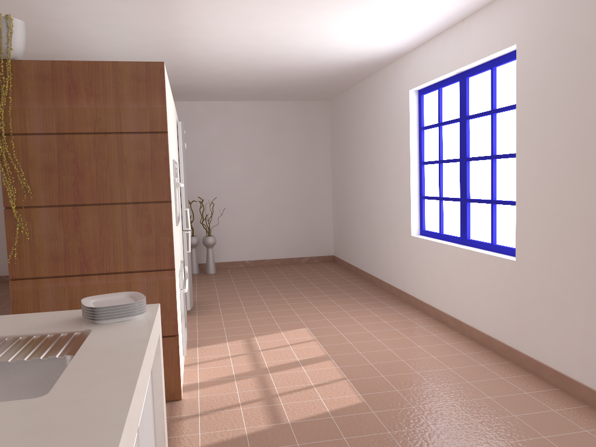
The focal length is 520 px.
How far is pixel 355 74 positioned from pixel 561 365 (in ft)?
13.1

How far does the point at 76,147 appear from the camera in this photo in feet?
9.48

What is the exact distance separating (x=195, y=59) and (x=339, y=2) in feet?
6.39

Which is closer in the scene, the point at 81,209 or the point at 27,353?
the point at 27,353

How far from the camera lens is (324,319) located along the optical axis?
15.8ft

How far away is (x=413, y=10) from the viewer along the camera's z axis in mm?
3742

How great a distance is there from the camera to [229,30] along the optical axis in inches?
161

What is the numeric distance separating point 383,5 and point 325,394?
8.67ft

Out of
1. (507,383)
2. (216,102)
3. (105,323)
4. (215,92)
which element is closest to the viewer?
(105,323)

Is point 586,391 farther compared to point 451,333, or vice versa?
point 451,333

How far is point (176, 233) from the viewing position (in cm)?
346

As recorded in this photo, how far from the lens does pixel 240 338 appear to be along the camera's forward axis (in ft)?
14.1

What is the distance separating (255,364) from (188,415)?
0.84m

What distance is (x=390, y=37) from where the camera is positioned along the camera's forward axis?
14.6 ft

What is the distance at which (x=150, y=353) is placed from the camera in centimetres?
168

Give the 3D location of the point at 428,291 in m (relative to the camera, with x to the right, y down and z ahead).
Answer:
(1.22, 0.64, 4.86)

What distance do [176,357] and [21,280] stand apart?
3.18 ft

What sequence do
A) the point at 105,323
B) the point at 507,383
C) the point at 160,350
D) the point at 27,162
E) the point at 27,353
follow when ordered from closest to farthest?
the point at 27,353, the point at 105,323, the point at 160,350, the point at 27,162, the point at 507,383

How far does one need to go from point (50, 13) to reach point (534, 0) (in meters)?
3.18

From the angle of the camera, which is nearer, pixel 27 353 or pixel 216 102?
pixel 27 353

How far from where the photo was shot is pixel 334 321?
15.5 feet

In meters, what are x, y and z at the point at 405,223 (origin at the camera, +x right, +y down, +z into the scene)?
(1.11, 0.00, 5.29)

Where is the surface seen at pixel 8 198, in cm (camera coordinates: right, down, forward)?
(-159, -14, 284)
